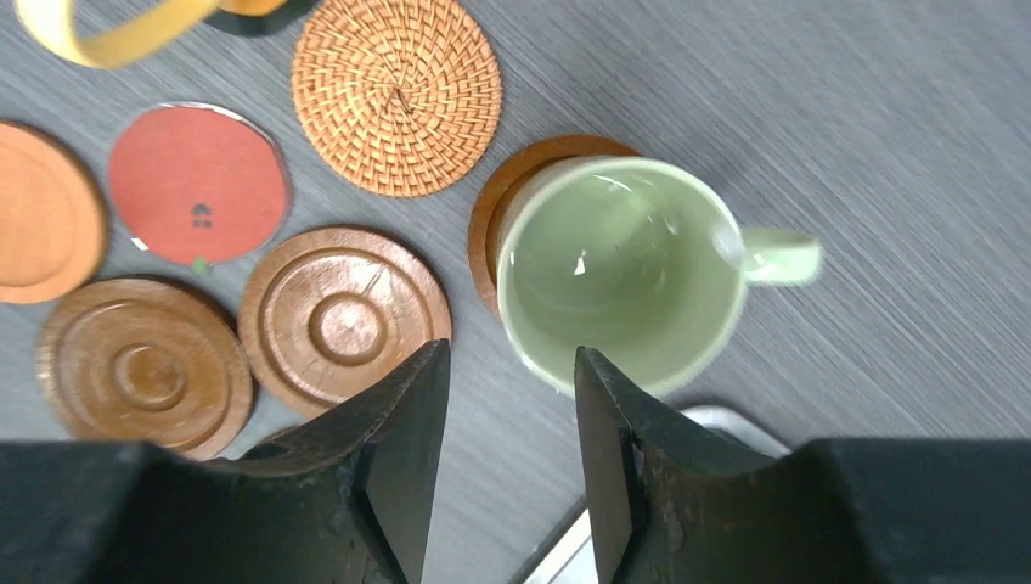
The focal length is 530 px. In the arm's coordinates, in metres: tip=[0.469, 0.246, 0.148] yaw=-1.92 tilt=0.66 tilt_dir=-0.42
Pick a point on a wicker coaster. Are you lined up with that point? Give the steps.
Wicker coaster: at (395, 66)
Going straight down, the gripper lands at: (503, 318)
Error right in the picture ≈ -0.048 m
Error up in the picture ≈ 0.099 m
Picture right, in the arm's axes = (cos(yaw), sin(yaw)) = (cos(-1.92), sin(-1.92)) = (-0.342, -0.940)
Picture up, in the arm's axes = (-sin(yaw), cos(yaw)) = (0.940, -0.342)
Move = error right * picture right + error up * picture up = -0.048 * (-0.342, -0.940) + 0.099 * (0.940, -0.342) = (0.109, 0.011) m
New position = tip + move = (0.469, 0.246) + (0.109, 0.011) = (0.578, 0.257) m
Length of the move = sqrt(0.109^2 + 0.011^2) = 0.110 m
Lined up (within 0.02 m)? 0.110 >= 0.02, so no
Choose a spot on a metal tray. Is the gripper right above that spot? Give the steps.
Metal tray: at (725, 420)
Going straight down, the gripper lands at: (503, 318)
Error right in the picture ≈ 0.130 m
Error up in the picture ≈ -0.087 m
Picture right, in the arm's axes = (cos(yaw), sin(yaw)) = (cos(-1.92), sin(-1.92)) = (-0.342, -0.940)
Picture up, in the arm's axes = (-sin(yaw), cos(yaw)) = (0.940, -0.342)
Move = error right * picture right + error up * picture up = 0.130 * (-0.342, -0.940) + (-0.087) * (0.940, -0.342) = (-0.126, -0.092) m
New position = tip + move = (0.469, 0.246) + (-0.126, -0.092) = (0.343, 0.154) m
Length of the move = sqrt((-0.126)^2 + (-0.092)^2) = 0.156 m
Lined up (within 0.02 m)? 0.156 >= 0.02, so no
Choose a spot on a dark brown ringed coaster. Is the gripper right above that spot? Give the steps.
Dark brown ringed coaster: at (141, 361)
Going straight down, the gripper lands at: (503, 318)
Error right in the picture ≈ -0.191 m
Error up in the picture ≈ -0.049 m
Picture right, in the arm's axes = (cos(yaw), sin(yaw)) = (cos(-1.92), sin(-1.92)) = (-0.342, -0.940)
Picture up, in the arm's axes = (-sin(yaw), cos(yaw)) = (0.940, -0.342)
Move = error right * picture right + error up * picture up = -0.191 * (-0.342, -0.940) + (-0.049) * (0.940, -0.342) = (0.019, 0.196) m
New position = tip + move = (0.469, 0.246) + (0.019, 0.196) = (0.488, 0.442) m
Length of the move = sqrt(0.019^2 + 0.196^2) = 0.197 m
Lined up (within 0.02 m)? 0.197 >= 0.02, so no
